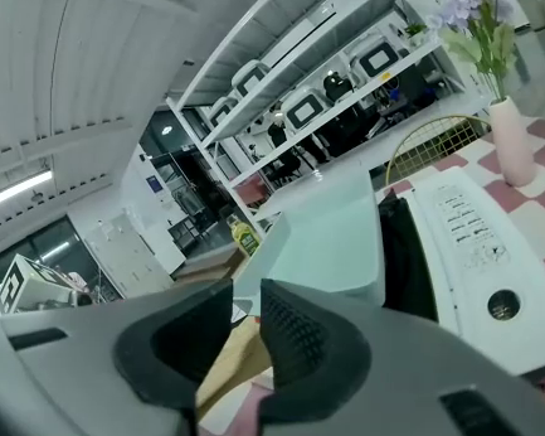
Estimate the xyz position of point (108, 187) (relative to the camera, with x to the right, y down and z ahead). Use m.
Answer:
(-3.612, -0.577, 3.272)

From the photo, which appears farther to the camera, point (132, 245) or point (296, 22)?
point (132, 245)

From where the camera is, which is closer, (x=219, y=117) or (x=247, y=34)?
(x=247, y=34)

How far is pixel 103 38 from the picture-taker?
2.809 ft

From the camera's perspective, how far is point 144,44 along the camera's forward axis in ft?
4.143

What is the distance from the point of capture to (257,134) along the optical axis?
5.786 metres

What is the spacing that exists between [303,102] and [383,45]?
0.629 m

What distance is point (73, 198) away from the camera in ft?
8.534

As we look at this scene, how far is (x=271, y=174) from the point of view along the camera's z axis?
309.7 centimetres

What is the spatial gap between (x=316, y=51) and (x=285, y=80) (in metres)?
0.312

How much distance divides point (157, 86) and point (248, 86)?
5.581 ft

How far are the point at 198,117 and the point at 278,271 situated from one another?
7.798 metres

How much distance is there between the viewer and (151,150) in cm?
455.4

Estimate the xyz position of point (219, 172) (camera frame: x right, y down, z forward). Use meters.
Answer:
(-0.448, -0.388, 1.537)

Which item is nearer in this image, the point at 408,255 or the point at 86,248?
the point at 408,255

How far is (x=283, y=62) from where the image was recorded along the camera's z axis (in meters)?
0.924

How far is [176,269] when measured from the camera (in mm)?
3783
